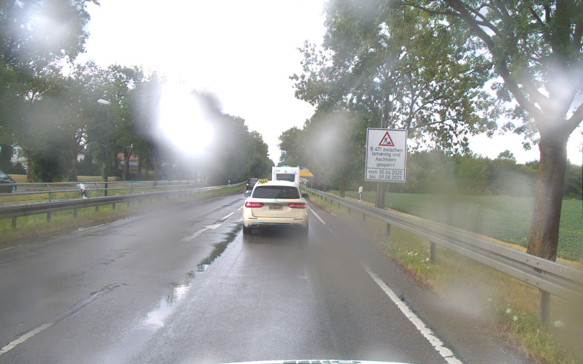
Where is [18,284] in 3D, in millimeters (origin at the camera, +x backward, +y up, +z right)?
(-7174, -1464, -4065)

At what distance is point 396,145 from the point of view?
24.1 metres

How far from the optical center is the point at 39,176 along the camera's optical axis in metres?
53.5

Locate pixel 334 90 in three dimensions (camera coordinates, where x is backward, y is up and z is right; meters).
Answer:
(-28.47, 4.88, 2.20)

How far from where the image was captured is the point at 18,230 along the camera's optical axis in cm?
1326

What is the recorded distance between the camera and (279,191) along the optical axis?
42.4 feet

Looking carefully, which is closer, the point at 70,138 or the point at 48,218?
the point at 48,218

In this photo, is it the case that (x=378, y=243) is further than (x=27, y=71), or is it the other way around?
(x=27, y=71)

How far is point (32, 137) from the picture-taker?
46.4m

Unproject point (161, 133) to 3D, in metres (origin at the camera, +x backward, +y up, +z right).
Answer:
(-53.81, 4.74, -14.79)

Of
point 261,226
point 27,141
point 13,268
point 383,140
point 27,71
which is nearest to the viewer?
point 13,268

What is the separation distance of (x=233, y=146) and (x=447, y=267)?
7020 cm

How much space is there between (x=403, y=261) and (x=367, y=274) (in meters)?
1.40

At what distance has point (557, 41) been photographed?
724cm

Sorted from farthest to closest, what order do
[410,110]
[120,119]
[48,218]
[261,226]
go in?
[120,119]
[410,110]
[48,218]
[261,226]

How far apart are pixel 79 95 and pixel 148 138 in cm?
838

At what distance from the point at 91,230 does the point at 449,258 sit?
33.6 feet

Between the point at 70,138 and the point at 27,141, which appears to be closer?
the point at 27,141

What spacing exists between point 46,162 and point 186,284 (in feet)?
175

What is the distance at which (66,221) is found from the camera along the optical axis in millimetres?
15762

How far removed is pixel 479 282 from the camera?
731 centimetres

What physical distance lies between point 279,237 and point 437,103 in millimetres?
19499

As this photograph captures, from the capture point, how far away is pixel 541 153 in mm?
11400
